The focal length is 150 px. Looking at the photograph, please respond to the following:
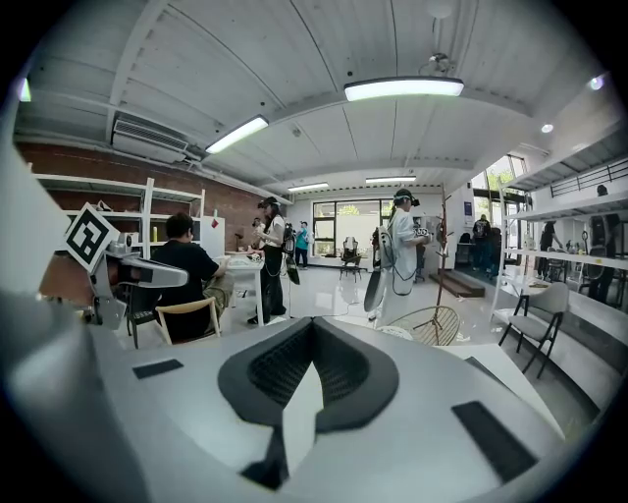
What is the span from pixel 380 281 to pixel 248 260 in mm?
1465

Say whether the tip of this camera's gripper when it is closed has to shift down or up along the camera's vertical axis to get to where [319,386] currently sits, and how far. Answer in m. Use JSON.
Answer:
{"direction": "down", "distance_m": 0.258}

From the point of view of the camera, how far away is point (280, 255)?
1.840 meters

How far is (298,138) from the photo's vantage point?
2275mm

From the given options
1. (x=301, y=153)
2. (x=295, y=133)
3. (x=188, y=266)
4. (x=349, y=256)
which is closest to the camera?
(x=188, y=266)

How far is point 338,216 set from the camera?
5.051 m

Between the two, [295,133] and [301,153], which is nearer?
[295,133]

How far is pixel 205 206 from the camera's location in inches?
114.85

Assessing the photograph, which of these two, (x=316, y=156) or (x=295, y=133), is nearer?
(x=295, y=133)

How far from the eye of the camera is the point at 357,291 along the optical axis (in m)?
2.981

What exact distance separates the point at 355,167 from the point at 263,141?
201.4cm

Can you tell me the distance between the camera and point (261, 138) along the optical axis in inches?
85.81

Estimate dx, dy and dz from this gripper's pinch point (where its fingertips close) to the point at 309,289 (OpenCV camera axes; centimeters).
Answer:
(-16.2, 84.3, 303.8)

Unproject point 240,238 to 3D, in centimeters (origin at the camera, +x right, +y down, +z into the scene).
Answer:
(-210.5, -26.9, 381.4)

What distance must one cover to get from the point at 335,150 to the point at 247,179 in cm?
272.6

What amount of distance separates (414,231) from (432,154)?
101.56 inches

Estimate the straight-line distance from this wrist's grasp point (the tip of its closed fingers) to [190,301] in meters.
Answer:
1.052

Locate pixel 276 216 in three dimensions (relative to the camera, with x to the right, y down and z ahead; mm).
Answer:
(-530, -404, 1850)

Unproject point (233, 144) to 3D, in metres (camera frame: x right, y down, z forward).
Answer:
(-1.591, -1.945, 2.246)

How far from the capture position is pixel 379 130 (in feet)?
6.400

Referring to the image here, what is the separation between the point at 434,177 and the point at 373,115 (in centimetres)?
293.5

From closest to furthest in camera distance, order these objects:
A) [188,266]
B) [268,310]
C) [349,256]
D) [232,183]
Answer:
[188,266] → [268,310] → [232,183] → [349,256]

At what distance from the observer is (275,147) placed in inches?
99.64

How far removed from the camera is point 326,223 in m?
5.137

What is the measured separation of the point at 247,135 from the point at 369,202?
4.107 meters

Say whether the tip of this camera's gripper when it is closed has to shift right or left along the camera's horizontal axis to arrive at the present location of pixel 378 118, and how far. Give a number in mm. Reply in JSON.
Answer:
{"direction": "right", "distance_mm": 908}
